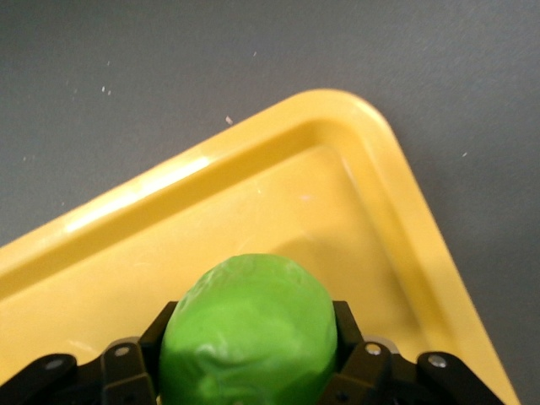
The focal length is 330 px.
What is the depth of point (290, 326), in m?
0.100
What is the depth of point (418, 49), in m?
0.180
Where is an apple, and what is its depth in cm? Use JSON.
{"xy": [249, 333], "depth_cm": 9.7}
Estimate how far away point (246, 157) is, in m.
0.172
